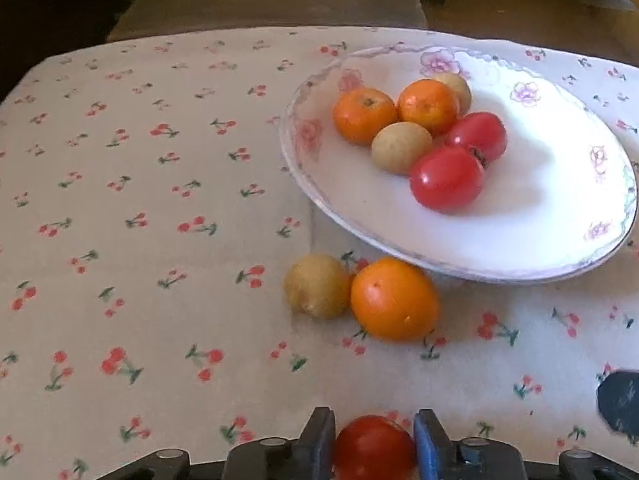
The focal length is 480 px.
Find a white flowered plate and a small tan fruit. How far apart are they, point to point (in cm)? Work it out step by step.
White flowered plate: pixel (539, 237), depth ≈ 22.7 cm
Small tan fruit: pixel (317, 286), depth ≈ 18.3 cm
Offset across the image ≈ 10.7 cm
Depth offset = 22.7 - 18.3 = 4.4 cm
Total distance = √(offset across the image² + depth offset²) = √(10.7² + 4.4²) = 11.6 cm
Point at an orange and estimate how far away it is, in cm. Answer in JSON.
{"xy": [393, 299], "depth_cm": 17.5}
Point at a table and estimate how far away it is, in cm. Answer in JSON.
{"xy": [60, 263], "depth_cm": 19.3}
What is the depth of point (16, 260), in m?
0.19
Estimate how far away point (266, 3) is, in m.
0.35
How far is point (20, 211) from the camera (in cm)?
20.5
